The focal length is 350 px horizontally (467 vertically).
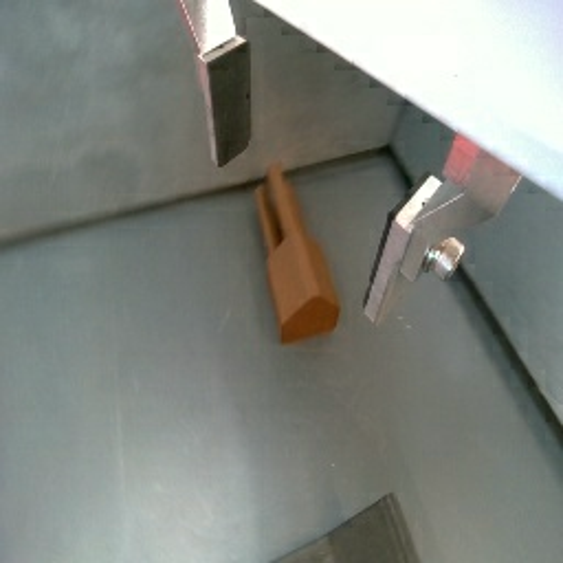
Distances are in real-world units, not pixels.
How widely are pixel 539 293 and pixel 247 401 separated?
7.64 inches

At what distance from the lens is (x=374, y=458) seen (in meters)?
0.199

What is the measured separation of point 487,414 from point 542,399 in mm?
39

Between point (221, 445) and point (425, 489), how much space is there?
0.386ft

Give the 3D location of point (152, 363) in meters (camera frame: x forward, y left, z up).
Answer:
(0.222, 0.079, -0.039)

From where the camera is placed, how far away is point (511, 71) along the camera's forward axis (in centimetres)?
6.2

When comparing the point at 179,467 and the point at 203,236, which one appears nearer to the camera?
the point at 179,467

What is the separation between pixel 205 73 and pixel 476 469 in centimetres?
21.2

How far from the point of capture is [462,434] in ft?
0.678

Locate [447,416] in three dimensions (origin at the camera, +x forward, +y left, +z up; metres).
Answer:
(0.211, -0.107, -0.062)

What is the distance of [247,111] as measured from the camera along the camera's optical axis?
0.144m

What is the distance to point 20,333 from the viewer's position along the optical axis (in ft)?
0.753

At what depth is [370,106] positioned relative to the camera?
30.4 centimetres

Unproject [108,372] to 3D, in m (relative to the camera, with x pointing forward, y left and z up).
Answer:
(0.219, 0.106, -0.043)

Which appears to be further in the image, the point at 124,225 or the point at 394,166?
the point at 394,166

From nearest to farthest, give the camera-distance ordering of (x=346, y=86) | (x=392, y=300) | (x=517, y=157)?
(x=517, y=157)
(x=392, y=300)
(x=346, y=86)

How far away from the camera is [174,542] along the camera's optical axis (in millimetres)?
178

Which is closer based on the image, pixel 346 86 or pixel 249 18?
pixel 249 18

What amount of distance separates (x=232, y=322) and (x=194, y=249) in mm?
58

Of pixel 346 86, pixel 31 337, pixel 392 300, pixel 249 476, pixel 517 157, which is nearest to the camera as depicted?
pixel 517 157

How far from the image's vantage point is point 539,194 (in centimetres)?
22.9

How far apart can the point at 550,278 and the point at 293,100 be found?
208mm

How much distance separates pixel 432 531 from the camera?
183mm
